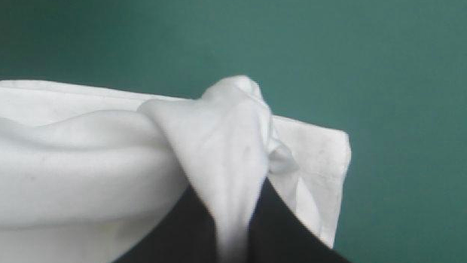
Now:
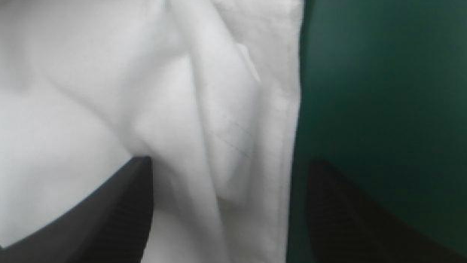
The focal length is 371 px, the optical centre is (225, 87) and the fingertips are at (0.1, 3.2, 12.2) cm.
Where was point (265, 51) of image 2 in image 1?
[318, 199]
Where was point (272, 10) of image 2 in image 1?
[331, 171]
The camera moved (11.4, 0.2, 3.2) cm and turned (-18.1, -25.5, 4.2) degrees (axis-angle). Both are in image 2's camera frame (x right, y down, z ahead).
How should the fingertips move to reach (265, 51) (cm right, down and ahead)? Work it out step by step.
Same point in image 1: (318, 199)
Lens distortion: small
Without the rotation = (318, 199) rotated by (18.1, 25.5, -4.2) degrees = (528, 74)
Disparity in x = 528 - 265 = 263 px
Pixels from centre = 528 - 225 = 303 px
Depth = (focal length * move right - pixels from centre * move ahead) / disparity = (371 * 11.4 - 303 * 3.2) / 263 = (4229.4 - 969.6) / 263 = 3259.8 / 263 = 12.4 cm
Right of the camera = (x - centre x) * depth / focal length = (265 - 225) * 12.4 / 371 = 1.3 cm
Down from the camera = (y - centre y) * depth / focal length = (51 - 87) * 12.4 / 371 = -1.2 cm
From the fingertips = (right, down, depth) - fingertips = (1.3, -1.2, 12.4) - (0.1, 3.2, 12.2) = (1.2, -4.4, 0.2) cm
Would closing now pinch that exact spot? no
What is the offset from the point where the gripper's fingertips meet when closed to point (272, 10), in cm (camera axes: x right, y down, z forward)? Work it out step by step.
Same point in image 1: (331, 171)
Lens distortion: small
Without the rotation = (331, 171) rotated by (18.1, 25.5, -4.2) degrees = (552, 40)
Disparity in x = 552 - 272 = 280 px
Pixels from centre = 552 - 225 = 327 px
Depth = (focal length * move right - pixels from centre * move ahead) / disparity = (371 * 11.4 - 327 * 3.2) / 280 = (4229.4 - 1046.4) / 280 = 3183 / 280 = 11.4 cm
Right of the camera = (x - centre x) * depth / focal length = (272 - 225) * 11.4 / 371 = 1.4 cm
Down from the camera = (y - centre y) * depth / focal length = (10 - 87) * 11.4 / 371 = -2.4 cm
From the fingertips = (right, down, depth) - fingertips = (1.4, -2.4, 11.4) - (0.1, 3.2, 12.2) = (1.3, -5.6, -0.8) cm
Would closing now pinch that exact spot? no
